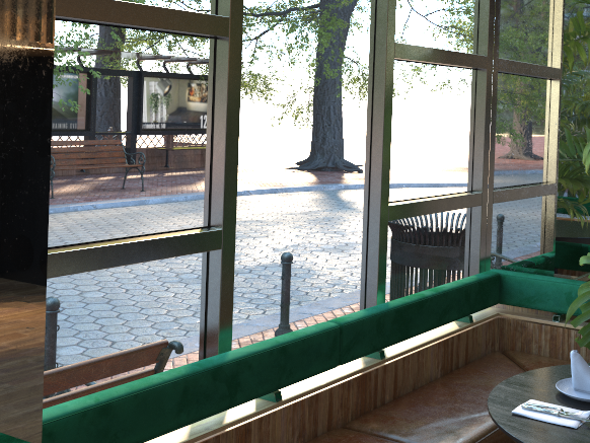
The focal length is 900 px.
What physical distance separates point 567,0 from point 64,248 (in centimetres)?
283

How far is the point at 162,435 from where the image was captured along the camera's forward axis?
2733mm

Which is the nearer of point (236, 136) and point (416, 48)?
point (236, 136)

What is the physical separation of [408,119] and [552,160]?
2.84 feet

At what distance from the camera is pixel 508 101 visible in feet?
14.7

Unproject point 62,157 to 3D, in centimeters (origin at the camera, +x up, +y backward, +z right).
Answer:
(18, -258, -64)

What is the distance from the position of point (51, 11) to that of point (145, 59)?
806 millimetres

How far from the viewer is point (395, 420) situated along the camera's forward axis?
3.47 meters

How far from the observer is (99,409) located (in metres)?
2.53

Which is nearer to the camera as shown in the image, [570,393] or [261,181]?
[570,393]

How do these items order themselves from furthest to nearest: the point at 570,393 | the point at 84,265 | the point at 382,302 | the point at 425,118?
the point at 425,118 > the point at 382,302 > the point at 570,393 > the point at 84,265

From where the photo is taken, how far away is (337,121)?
11.8 feet

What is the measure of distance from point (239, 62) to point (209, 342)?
938mm

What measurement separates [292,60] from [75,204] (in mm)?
1063

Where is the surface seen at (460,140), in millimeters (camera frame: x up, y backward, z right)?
(402, -4437, 827)

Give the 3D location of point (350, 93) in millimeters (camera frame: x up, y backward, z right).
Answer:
(519, -3638, 223)

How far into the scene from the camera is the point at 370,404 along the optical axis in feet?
11.9

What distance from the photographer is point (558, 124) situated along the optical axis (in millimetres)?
4332

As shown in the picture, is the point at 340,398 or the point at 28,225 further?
the point at 340,398

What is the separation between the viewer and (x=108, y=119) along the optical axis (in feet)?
8.82

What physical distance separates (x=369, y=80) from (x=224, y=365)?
1.43 meters

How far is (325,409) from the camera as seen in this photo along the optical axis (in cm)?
338

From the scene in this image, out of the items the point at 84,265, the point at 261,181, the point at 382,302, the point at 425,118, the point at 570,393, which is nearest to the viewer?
the point at 84,265
